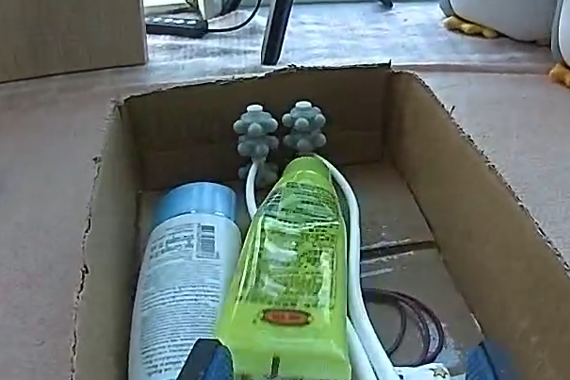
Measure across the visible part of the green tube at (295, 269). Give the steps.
Actual size ≈ 4.1 cm
Edge pixels: (234, 271), (345, 269)
Apparent size = √((345 − 234)² + (271 − 269)²) = 111 px
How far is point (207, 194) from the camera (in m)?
0.274
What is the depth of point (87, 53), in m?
0.467
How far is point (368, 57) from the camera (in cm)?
49.4
